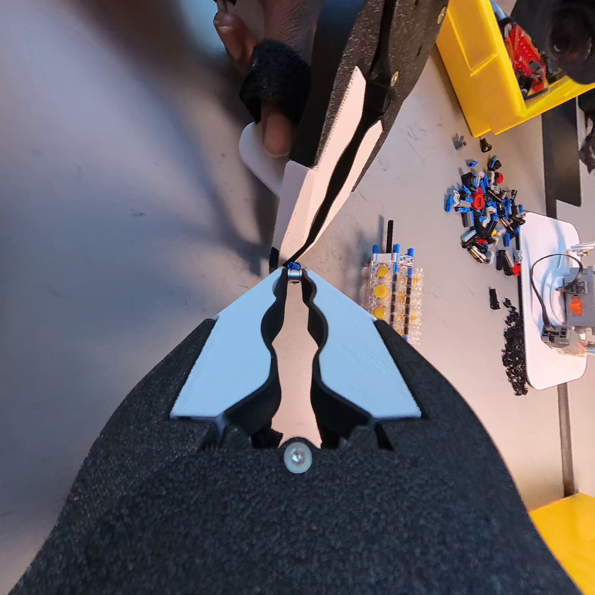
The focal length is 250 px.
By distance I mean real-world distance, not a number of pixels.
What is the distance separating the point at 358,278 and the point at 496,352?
21.0cm

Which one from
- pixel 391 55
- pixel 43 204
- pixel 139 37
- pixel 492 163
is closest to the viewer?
pixel 391 55

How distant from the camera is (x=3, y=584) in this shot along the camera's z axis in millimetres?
117

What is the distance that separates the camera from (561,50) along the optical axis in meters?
0.098

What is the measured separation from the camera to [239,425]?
0.216 feet

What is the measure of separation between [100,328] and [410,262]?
0.701 feet

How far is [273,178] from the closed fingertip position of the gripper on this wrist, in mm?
55

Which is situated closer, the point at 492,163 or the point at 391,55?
the point at 391,55

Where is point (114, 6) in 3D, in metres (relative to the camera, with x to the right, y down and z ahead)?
(-0.107, -0.170, 0.146)

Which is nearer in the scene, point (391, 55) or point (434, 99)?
point (391, 55)

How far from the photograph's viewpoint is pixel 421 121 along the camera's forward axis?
252 mm

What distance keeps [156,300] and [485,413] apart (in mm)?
341

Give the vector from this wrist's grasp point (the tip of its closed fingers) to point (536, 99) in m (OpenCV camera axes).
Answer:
(0.280, -0.218, 0.140)

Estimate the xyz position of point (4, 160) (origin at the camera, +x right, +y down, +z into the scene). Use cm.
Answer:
(-14.5, -6.8, 12.4)

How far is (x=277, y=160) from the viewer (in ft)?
0.444

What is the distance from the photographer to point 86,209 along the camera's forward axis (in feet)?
0.449

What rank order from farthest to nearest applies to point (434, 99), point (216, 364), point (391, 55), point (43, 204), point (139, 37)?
point (434, 99), point (139, 37), point (43, 204), point (391, 55), point (216, 364)

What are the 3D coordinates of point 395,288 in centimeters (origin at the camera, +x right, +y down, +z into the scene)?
(7.7, -0.7, 19.6)

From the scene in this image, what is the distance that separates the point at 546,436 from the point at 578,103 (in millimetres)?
522

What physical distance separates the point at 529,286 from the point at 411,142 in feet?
0.786

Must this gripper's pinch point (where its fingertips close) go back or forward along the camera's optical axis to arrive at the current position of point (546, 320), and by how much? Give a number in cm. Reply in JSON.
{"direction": "forward", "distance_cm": 15.6}

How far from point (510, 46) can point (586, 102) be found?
0.797ft

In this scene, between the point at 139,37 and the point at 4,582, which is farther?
the point at 139,37

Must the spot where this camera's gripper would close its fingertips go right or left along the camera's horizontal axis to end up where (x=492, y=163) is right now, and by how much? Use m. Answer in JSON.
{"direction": "right", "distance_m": 0.230}

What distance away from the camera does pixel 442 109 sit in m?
0.266

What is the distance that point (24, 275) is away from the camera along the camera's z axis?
125mm

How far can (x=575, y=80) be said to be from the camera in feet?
0.335
